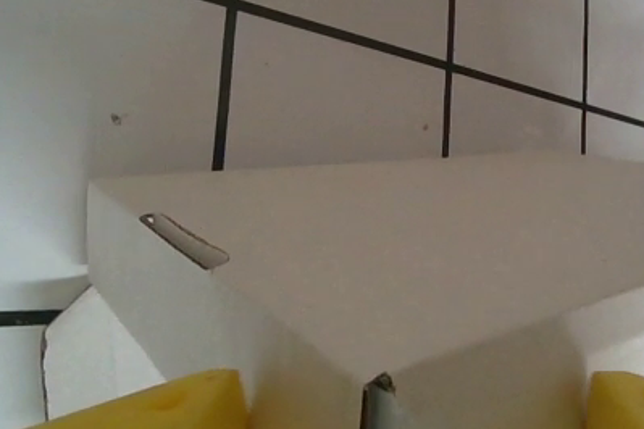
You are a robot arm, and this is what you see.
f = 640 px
**Question:** In the wrist camera image, does the gripper need to move up or down to point straight at the white thin-cardboard paper box at <451, 292>?
**Answer:** Up

**Question:** Distance the end effector must still advance to come level with the white thin-cardboard paper box at <451, 292>? A rough figure will do. Say it as you would aloud.
**Answer:** One centimetre

